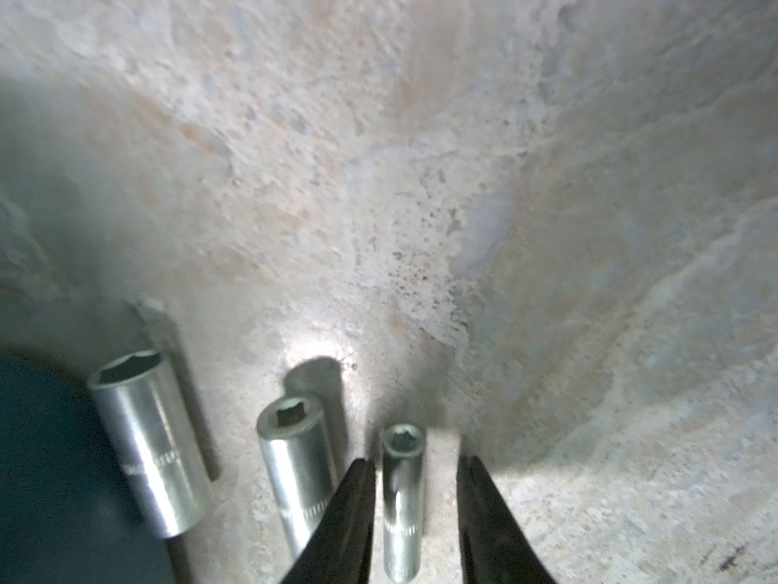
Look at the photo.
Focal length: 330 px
the slim socket seen at (402, 500) separation from fingertips (inches): 0.3
